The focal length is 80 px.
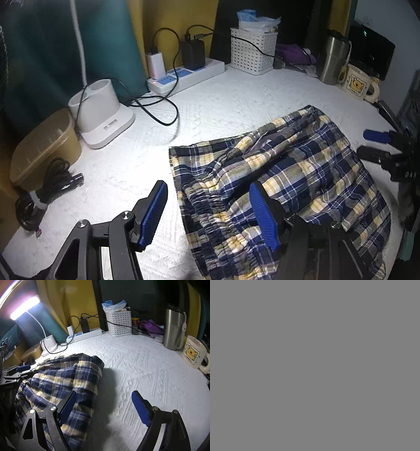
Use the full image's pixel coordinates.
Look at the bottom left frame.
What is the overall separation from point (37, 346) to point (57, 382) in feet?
1.22

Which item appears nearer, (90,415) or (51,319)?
(90,415)

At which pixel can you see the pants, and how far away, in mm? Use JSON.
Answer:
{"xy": [63, 380], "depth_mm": 144}

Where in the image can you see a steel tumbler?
[173, 328]

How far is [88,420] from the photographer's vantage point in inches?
4.31

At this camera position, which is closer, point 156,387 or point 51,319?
point 156,387

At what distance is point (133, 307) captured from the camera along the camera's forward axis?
0.31 metres

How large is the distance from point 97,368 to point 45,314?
1.165ft

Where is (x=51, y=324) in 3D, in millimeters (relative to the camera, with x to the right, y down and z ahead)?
(-249, -223, 289)

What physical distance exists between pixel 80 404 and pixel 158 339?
34.3cm

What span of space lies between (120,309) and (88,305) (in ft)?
0.52

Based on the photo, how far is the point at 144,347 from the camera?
249 mm

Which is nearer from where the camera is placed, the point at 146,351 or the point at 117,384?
the point at 117,384

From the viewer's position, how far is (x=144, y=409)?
0.232ft

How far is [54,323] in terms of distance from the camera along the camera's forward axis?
0.957 ft

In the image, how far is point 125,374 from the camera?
0.19 m

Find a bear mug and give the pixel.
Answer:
[193,353]

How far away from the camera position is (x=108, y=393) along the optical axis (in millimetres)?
161

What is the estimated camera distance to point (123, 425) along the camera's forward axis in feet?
0.37

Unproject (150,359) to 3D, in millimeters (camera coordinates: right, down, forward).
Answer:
(133, -32, 204)
